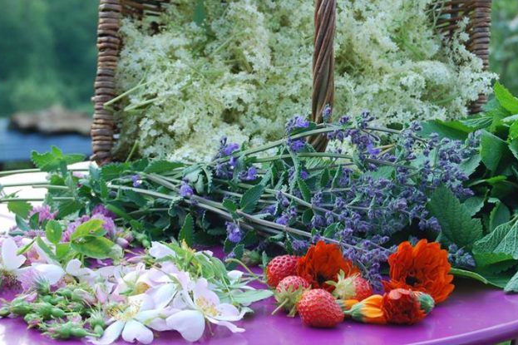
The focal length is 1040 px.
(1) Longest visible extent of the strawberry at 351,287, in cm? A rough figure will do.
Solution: Roughly 3 centimeters.
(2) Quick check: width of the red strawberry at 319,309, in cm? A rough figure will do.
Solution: Close to 2 centimeters.
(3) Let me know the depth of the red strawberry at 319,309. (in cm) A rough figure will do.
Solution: That's 64 centimeters.
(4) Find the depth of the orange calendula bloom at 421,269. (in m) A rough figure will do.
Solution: Its depth is about 0.68 meters.
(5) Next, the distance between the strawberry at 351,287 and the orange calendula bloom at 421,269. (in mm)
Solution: Roughly 47 millimeters in a straight line.
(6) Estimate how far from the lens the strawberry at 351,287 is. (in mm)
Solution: Somewhere near 673 millimeters.
